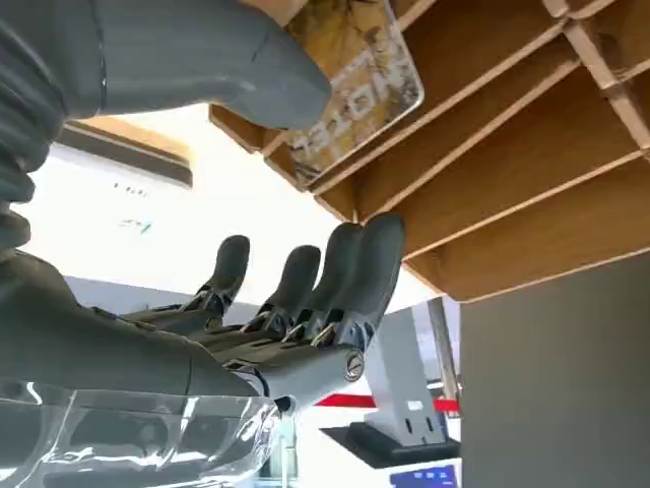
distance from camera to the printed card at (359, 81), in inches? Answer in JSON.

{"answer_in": 5.0}

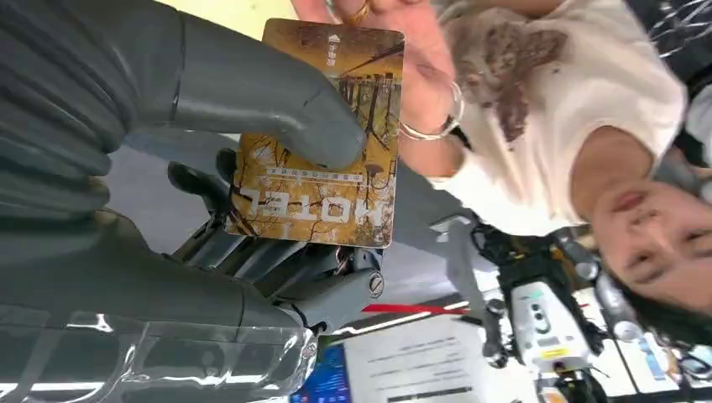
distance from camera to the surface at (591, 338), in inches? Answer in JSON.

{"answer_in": 55.9}

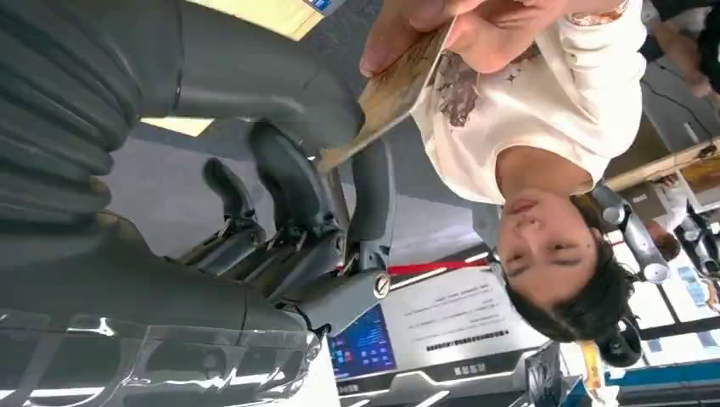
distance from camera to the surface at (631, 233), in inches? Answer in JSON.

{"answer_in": 56.1}

